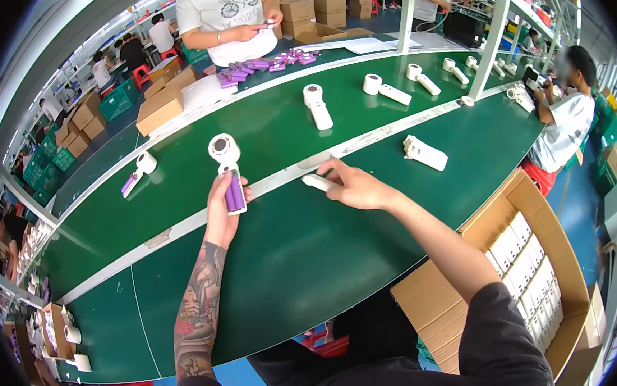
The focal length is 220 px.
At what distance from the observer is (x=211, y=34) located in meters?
0.645

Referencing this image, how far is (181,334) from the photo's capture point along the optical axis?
266 millimetres

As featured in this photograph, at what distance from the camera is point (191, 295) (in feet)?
1.030

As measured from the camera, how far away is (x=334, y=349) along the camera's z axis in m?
0.520

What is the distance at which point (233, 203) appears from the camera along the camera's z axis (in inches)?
16.64

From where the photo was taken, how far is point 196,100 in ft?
2.420

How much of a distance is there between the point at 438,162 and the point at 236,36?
2.702ft

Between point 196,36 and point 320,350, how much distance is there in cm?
120.5

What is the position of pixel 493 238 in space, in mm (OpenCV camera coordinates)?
(589, 140, 512)

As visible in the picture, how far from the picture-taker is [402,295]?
1.355ft

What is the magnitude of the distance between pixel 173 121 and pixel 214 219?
57.3 centimetres

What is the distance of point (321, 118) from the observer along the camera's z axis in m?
0.593

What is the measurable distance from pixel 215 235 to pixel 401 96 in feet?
2.188

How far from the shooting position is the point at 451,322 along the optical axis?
34.2 cm

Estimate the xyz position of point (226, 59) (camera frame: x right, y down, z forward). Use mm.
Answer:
(-379, -612, 831)

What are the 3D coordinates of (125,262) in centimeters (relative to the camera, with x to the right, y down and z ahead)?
(-49.2, 17.9, 41.6)

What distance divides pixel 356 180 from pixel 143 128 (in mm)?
822

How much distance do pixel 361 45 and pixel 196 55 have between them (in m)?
3.372
